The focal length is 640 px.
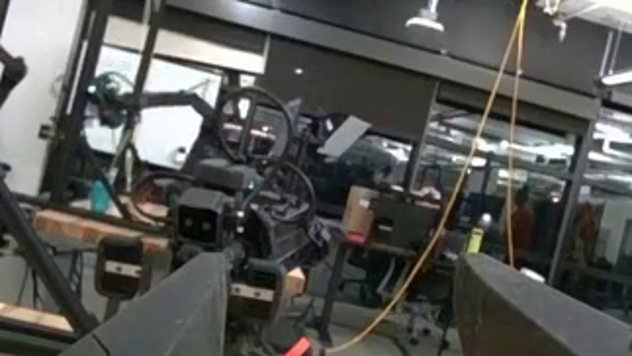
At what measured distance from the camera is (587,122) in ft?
15.275

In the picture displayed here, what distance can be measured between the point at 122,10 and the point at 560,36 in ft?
10.152

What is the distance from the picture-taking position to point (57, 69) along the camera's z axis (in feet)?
11.623

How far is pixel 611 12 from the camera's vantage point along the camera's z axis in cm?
445.7

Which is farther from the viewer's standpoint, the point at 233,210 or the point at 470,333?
the point at 233,210

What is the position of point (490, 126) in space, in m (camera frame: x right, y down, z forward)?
(1.236, -0.370, 4.558)

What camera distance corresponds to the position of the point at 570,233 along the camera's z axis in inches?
179.47

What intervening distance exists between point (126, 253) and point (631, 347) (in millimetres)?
569

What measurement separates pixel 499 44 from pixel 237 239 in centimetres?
440.8

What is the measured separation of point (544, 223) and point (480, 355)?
4.735m

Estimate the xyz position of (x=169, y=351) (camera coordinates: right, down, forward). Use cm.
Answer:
(-1.7, 1.9, 7.1)

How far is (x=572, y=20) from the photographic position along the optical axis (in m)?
4.699

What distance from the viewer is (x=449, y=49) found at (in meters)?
4.577

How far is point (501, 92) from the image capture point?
15.078ft

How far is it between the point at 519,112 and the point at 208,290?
4.769m

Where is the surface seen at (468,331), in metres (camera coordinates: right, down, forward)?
(0.024, 0.024, 0.100)

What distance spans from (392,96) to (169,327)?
448.6 centimetres

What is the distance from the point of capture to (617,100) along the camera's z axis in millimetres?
4672

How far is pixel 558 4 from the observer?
452.5cm
